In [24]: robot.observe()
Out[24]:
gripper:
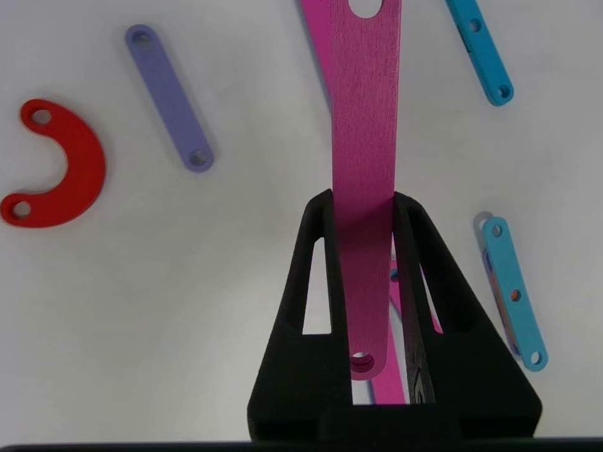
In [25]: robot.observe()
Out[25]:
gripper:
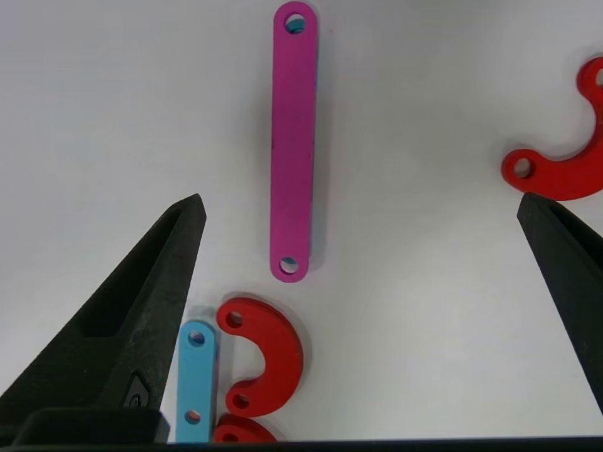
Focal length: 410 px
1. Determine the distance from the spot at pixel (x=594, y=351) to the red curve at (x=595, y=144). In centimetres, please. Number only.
13.2
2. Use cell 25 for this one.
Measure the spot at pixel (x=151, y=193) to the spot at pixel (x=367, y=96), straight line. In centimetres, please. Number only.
12.5
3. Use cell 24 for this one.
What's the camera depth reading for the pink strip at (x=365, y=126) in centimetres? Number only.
11.6
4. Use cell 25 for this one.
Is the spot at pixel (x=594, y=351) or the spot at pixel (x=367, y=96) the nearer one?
spot at pixel (x=594, y=351)
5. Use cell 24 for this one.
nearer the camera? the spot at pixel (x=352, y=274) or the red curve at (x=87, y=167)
spot at pixel (x=352, y=274)
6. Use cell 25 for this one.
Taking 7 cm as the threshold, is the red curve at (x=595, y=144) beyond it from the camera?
Yes
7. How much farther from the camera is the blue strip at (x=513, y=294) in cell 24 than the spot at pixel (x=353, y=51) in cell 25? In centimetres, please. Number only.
9.4
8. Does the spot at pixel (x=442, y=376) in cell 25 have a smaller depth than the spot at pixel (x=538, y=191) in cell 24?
Yes
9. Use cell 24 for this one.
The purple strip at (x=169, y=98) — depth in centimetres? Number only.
23.9
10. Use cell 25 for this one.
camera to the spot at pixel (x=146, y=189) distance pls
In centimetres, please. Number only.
22.4
